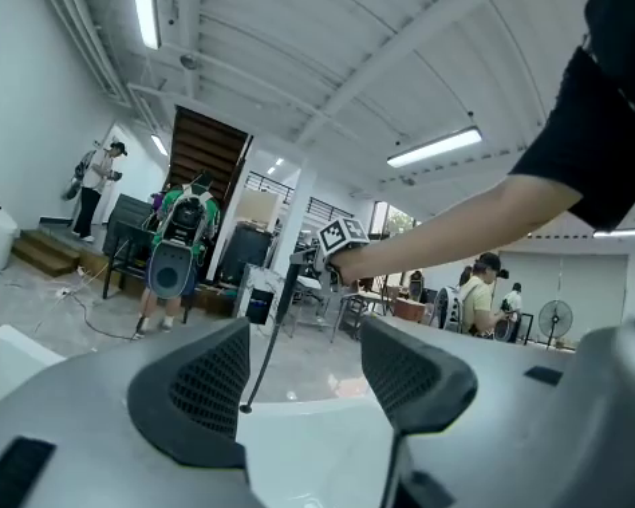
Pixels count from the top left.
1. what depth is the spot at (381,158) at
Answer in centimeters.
It's 292.4 centimeters away.
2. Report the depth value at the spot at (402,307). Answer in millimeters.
Approximately 4231 millimeters.
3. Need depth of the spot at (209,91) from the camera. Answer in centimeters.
That's 208.9 centimeters.
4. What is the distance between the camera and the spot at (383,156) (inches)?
The spot at (383,156) sits about 111.8 inches away.
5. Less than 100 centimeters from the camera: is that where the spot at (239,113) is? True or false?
False
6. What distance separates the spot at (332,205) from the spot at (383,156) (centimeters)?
Straight line: 273.2 centimeters.
